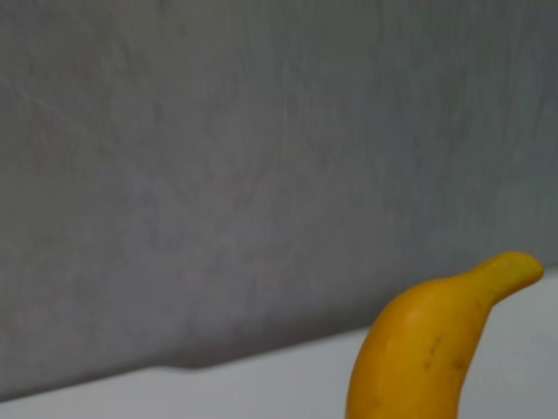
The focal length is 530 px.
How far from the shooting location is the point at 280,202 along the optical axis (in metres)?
0.541

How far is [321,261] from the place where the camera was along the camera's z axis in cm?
58.0

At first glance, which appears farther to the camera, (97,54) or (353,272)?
(353,272)

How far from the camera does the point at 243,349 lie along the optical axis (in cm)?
59.4

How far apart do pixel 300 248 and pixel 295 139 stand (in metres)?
0.120

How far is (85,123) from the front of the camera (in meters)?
0.463

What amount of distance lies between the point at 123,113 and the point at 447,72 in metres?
0.318

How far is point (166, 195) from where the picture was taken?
0.505 m

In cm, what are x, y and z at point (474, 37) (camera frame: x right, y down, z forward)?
(19.9, -17.2, 53.0)

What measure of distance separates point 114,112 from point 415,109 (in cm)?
29.3

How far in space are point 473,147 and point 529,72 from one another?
94mm

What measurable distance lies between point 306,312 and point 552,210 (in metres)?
0.320

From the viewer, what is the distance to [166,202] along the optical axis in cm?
50.8

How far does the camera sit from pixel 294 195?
54.3 centimetres

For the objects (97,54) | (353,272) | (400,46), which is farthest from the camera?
(353,272)

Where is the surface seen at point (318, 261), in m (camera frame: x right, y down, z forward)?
(0.050, 0.054, 0.579)

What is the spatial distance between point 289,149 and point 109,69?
7.07 inches

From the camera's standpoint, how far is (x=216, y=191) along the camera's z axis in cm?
51.8

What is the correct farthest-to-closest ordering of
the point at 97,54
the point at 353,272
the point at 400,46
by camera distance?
the point at 353,272 > the point at 400,46 > the point at 97,54

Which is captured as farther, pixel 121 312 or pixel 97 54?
pixel 121 312

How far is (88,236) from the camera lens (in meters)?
0.498

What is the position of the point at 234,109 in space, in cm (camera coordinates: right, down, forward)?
(-3.6, -9.5, 49.5)

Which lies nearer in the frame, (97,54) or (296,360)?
(97,54)
